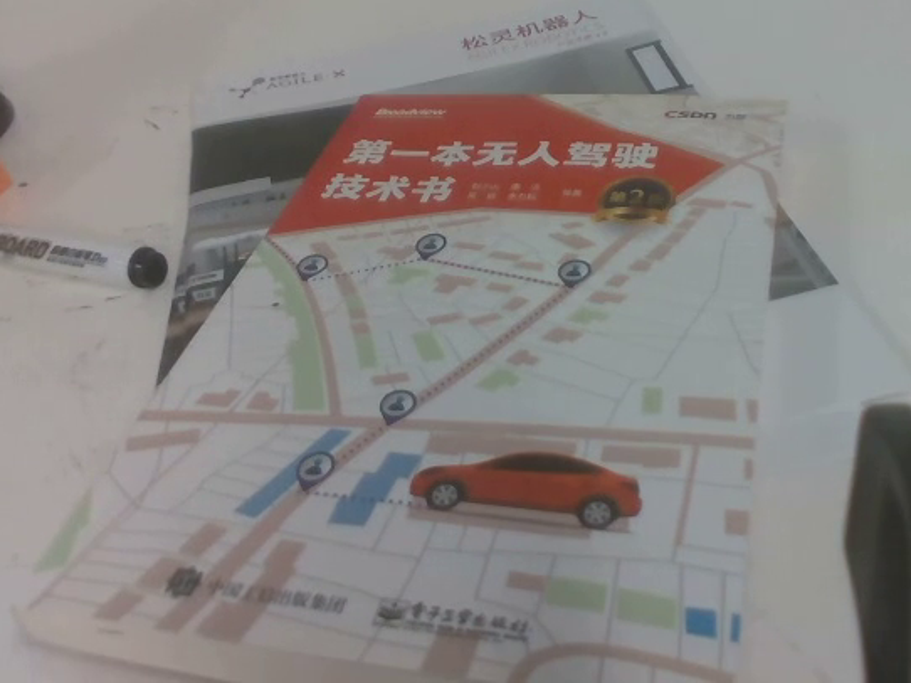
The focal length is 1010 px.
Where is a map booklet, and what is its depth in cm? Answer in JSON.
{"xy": [446, 446], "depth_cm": 28.6}
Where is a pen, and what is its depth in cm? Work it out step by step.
Location: (121, 266)
Opposite edges: (79, 279), (85, 239)
Size in the image = sqrt((85 - 79)**2 + (279 - 239)**2) = 40 px
Physical size ~ 1.5 cm
Depth = focal length * physical size / size in the image = 1010 * 1.5 / 40 = 37.9 cm
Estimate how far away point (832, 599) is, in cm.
24.6
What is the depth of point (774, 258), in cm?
33.9
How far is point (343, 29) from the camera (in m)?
0.518
